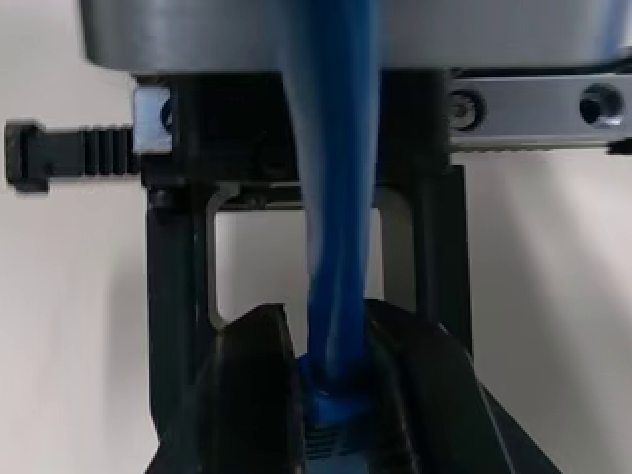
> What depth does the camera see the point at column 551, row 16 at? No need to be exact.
8 cm
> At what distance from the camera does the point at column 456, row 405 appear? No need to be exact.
7 cm
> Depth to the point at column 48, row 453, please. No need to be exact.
15 cm
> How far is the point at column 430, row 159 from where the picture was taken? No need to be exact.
11 cm
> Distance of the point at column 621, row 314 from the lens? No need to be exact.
17 cm
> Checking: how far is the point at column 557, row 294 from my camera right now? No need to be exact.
17 cm
